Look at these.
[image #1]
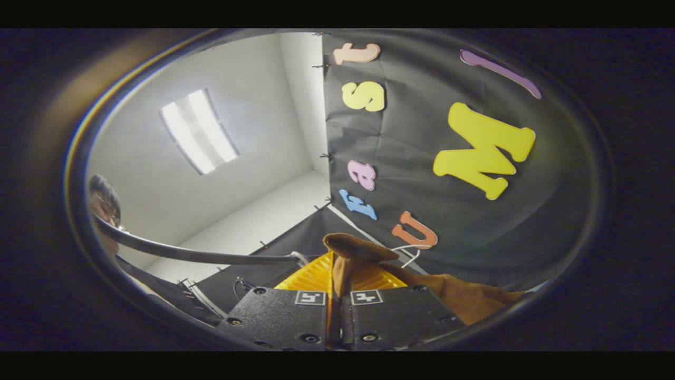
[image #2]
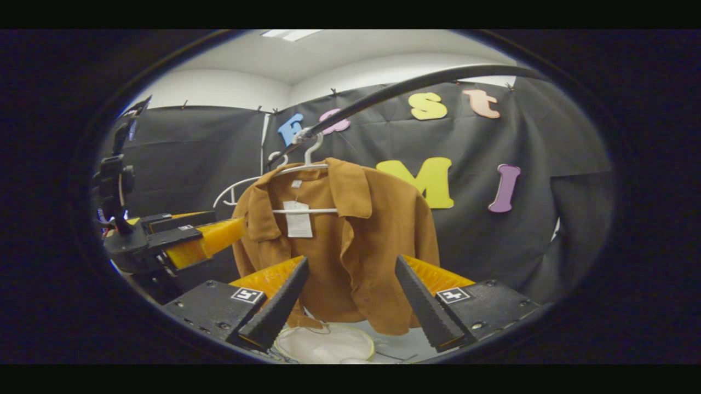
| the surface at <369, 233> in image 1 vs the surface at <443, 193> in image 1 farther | surface at <369, 233> in image 1 |
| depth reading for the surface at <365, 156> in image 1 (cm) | 81.9 |
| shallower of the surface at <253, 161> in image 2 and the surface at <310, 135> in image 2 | surface at <310, 135> in image 2 |
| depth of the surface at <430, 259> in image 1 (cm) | 90.8 |
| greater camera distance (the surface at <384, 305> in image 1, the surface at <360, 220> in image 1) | surface at <360, 220> in image 1 |
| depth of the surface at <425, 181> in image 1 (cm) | 63.3 |
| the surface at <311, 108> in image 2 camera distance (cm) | 93.1 |
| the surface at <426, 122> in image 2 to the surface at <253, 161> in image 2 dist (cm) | 113.3 |
